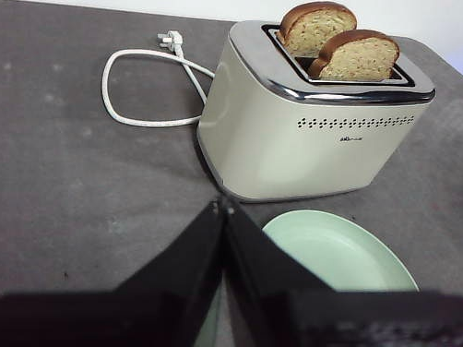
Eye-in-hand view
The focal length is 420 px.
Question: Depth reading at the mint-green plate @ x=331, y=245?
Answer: Around 19.5 in.

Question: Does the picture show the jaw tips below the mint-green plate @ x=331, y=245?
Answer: No.

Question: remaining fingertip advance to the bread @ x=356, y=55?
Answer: Around 13.0 in.

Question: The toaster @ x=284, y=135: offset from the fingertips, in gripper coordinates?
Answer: 2.5 in to the right, 3.6 in down and 11.5 in forward.

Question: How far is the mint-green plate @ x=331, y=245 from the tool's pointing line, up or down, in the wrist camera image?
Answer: 9.2 in down.

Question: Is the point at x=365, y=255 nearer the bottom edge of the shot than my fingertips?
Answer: Yes.

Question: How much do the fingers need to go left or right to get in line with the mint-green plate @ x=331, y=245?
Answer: 5.1 in to the right.

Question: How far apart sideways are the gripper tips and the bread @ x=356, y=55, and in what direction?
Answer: 5.6 in to the right.

